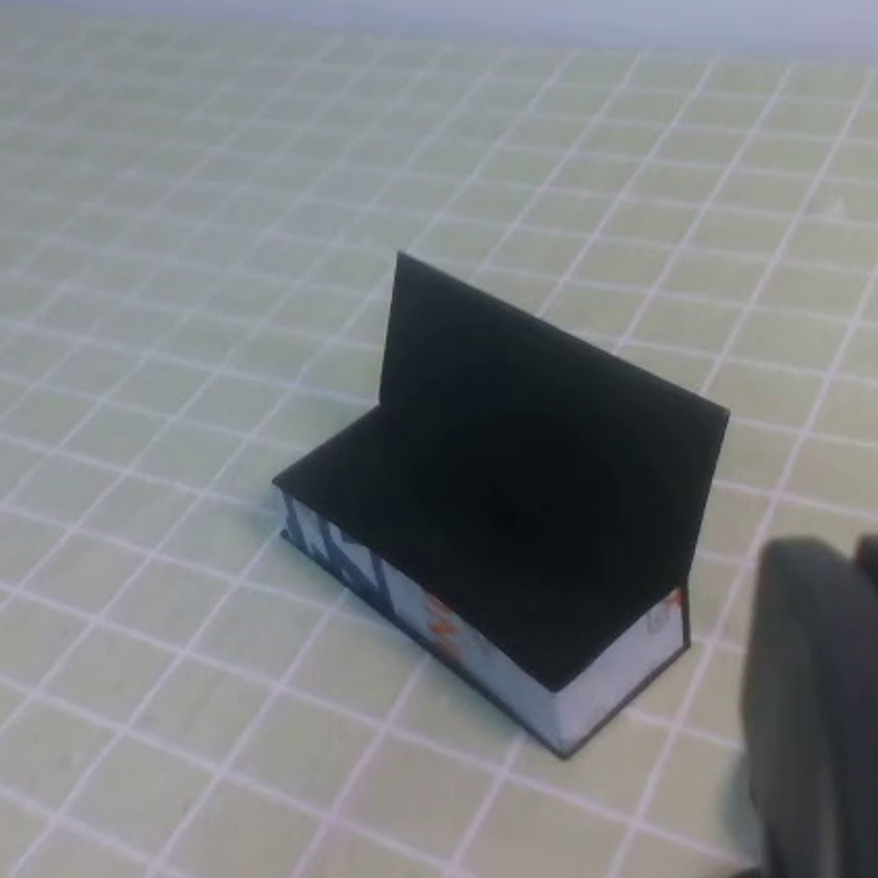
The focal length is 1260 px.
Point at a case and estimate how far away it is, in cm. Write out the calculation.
Position in the image: (511, 507)
Opposite edges: (432, 650), (600, 349)
Size in pixels = sqrt((600 - 432)^2 + (650 - 349)^2) = 345 px
True size: about 12.9 cm
Depth = focal length * true size / size in pixels = 1260 * 12.9 / 345 = 47.1 cm
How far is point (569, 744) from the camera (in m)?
0.435
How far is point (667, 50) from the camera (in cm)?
81.3
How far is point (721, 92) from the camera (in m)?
0.763
